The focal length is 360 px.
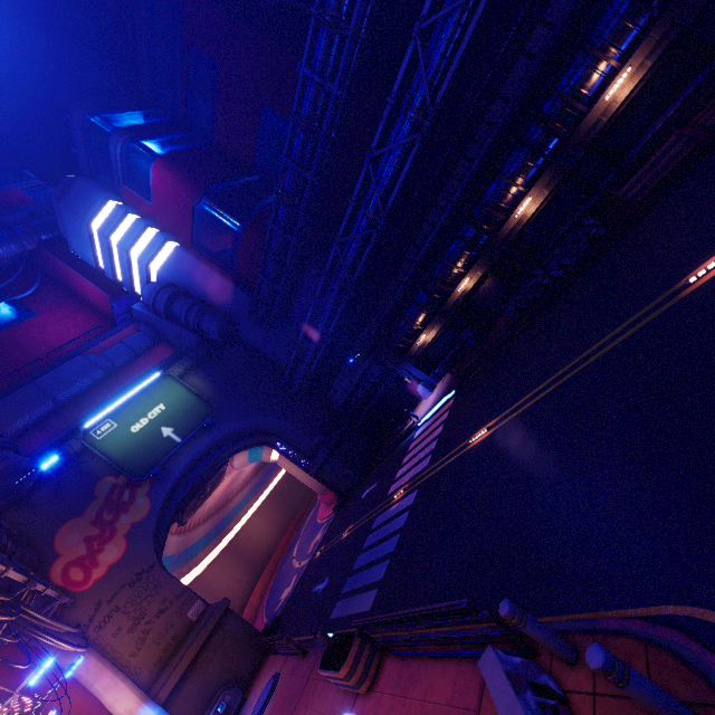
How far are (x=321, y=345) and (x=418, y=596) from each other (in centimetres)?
1910

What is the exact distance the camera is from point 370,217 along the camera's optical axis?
1942 centimetres

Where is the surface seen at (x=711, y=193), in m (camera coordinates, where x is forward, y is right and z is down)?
(9.07, 8.97, -4.15)

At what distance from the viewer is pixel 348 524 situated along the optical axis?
24.5m

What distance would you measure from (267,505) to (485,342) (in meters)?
55.2

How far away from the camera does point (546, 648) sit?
4629mm

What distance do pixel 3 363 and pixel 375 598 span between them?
43.8m

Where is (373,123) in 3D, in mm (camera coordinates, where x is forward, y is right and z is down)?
(28984, 1313, -18976)

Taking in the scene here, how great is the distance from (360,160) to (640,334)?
29.1 metres

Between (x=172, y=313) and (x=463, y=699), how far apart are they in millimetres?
32972

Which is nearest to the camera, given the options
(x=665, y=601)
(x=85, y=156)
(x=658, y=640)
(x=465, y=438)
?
(x=658, y=640)

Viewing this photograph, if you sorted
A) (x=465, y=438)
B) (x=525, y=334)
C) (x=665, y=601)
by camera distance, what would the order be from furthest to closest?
(x=525, y=334) > (x=465, y=438) > (x=665, y=601)

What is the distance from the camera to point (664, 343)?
716cm

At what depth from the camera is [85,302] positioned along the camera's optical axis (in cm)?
4294

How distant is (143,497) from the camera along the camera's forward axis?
957 inches

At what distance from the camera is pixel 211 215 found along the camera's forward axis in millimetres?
32406

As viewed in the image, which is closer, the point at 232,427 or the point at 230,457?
the point at 232,427

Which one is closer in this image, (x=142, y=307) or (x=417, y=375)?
(x=417, y=375)

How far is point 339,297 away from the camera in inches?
940

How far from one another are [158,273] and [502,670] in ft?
129

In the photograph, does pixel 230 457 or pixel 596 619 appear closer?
pixel 596 619

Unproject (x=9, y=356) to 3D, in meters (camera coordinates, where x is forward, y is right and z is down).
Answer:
(36.44, -35.47, -0.06)

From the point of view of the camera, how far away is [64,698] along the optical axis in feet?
63.1
